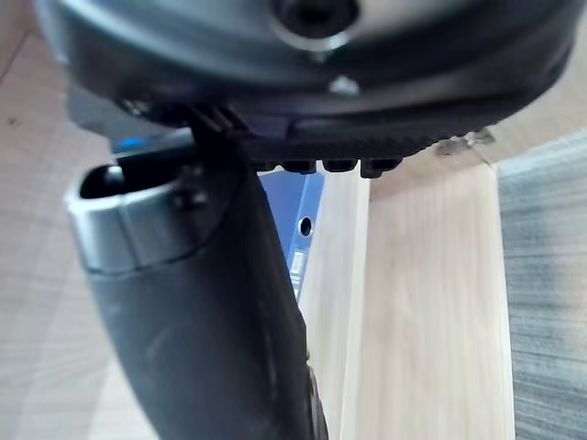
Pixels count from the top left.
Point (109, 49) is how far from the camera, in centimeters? Approximately 4.3 centimeters.
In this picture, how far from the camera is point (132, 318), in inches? Approximately 1.8 inches.
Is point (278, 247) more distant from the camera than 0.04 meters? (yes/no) Yes.
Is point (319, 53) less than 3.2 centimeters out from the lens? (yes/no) No.
